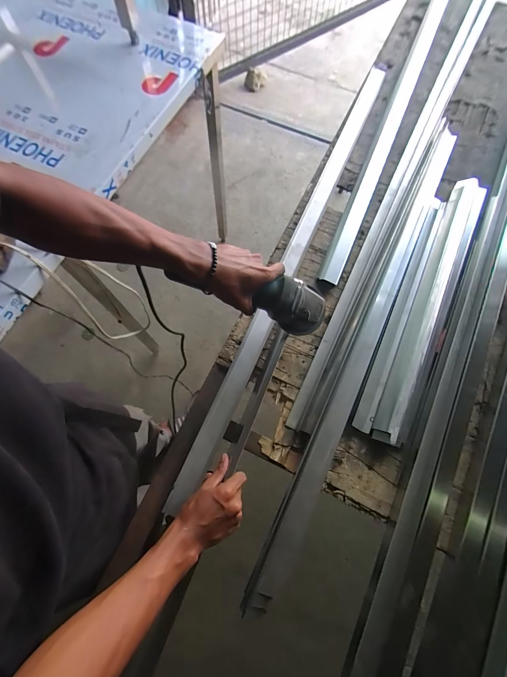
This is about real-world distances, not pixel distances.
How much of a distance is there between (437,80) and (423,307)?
0.70m

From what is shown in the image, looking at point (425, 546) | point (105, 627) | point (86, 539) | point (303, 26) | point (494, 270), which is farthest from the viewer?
point (303, 26)

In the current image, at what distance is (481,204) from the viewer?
0.69 meters

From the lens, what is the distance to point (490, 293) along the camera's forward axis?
625 mm

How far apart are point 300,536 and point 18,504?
4.295ft

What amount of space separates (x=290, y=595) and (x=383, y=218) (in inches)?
55.14

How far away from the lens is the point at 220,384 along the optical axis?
54.1cm

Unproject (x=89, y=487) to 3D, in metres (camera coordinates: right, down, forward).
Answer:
(-0.224, 0.204, 0.373)

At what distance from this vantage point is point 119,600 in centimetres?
29.8

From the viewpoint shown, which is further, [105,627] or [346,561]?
[346,561]

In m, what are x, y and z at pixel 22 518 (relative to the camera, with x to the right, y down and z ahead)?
(-0.219, 0.171, 0.255)

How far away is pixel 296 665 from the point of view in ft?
3.11

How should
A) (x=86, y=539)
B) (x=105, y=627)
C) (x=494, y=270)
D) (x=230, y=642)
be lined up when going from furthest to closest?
(x=230, y=642) > (x=494, y=270) > (x=86, y=539) > (x=105, y=627)

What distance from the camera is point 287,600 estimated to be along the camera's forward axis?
1.12 m

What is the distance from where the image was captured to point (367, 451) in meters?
0.51

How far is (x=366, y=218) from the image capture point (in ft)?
2.25

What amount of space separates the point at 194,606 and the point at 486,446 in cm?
126.2

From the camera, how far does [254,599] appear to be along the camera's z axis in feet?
1.34

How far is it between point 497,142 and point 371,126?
1.022ft

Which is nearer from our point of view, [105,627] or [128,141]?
[105,627]

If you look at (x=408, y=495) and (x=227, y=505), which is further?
(x=408, y=495)

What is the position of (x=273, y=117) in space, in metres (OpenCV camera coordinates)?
(0.120, -1.398, 1.915)

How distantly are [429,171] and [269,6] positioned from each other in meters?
2.06
